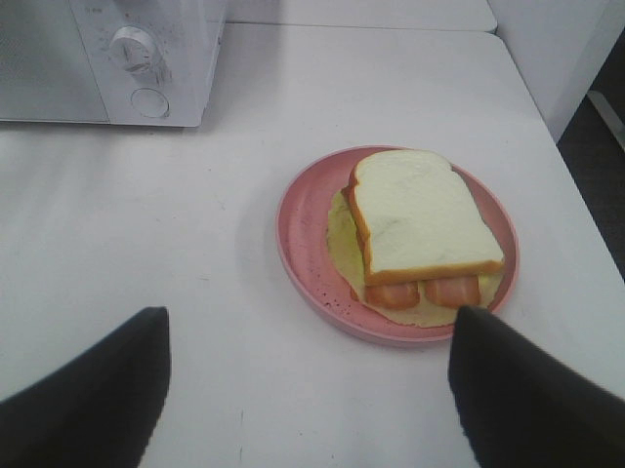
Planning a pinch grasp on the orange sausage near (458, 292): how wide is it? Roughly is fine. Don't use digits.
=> Twenty-two millimetres.
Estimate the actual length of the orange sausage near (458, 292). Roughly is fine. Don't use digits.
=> Forty-two millimetres.
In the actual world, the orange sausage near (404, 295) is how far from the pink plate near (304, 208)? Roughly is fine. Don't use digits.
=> One hundred twenty-eight millimetres.
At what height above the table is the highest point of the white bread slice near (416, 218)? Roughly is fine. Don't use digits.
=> Fifty-five millimetres.
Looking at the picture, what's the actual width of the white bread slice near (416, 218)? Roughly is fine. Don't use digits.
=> One hundred three millimetres.
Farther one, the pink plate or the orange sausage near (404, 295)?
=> The pink plate.
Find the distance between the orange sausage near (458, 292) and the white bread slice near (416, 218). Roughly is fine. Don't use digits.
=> Sixty-six millimetres.
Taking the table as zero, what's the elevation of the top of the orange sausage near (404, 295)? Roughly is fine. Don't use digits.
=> Thirty-two millimetres.
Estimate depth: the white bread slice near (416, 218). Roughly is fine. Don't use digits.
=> Three hundred ninety-seven millimetres.
